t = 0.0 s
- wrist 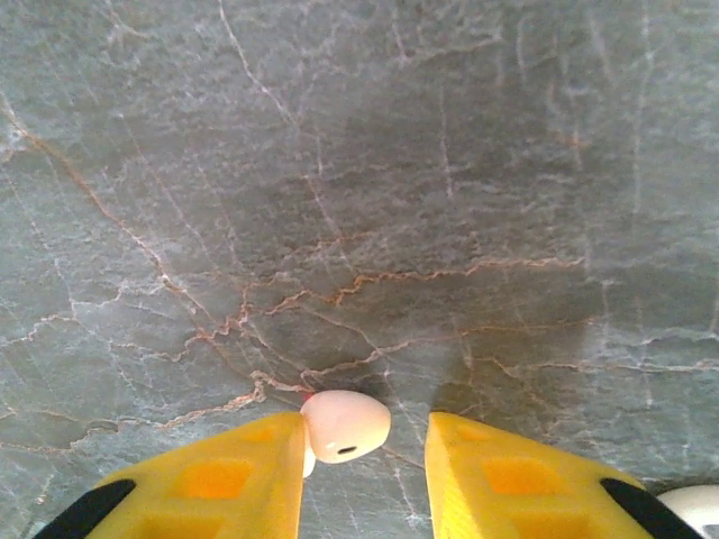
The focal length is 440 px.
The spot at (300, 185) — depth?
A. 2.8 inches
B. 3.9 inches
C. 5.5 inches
A
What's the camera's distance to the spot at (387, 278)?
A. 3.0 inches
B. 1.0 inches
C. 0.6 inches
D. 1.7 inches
A
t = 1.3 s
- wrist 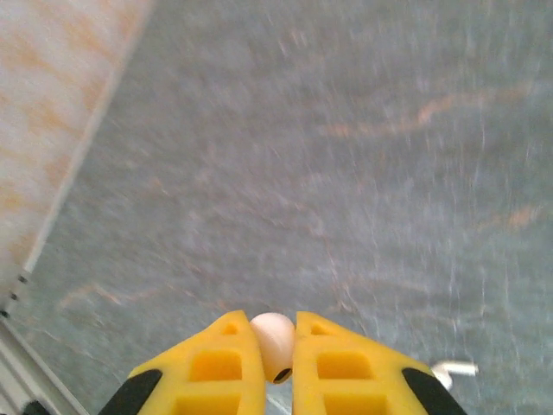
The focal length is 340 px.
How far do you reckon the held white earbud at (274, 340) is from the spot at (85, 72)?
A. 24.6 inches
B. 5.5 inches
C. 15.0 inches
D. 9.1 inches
A
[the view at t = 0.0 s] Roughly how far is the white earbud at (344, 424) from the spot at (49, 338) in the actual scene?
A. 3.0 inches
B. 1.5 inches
A
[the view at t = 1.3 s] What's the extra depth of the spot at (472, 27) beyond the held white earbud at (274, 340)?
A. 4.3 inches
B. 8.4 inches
B
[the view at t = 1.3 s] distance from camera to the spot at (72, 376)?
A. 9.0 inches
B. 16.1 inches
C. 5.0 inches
B
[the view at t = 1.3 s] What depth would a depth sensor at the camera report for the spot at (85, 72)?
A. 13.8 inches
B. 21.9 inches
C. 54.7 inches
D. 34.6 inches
B
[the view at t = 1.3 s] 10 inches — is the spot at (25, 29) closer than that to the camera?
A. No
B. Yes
A
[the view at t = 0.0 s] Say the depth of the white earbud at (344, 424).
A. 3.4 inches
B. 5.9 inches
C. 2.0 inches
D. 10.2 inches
A
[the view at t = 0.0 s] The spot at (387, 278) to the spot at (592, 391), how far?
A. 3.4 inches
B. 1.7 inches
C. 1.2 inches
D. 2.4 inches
B
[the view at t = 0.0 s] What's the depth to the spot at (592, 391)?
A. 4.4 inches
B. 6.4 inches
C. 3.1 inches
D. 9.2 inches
C
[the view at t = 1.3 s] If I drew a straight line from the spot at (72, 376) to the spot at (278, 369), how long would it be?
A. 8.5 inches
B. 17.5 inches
B
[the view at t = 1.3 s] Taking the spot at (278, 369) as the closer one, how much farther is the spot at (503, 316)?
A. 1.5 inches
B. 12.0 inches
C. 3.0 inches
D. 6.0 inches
D
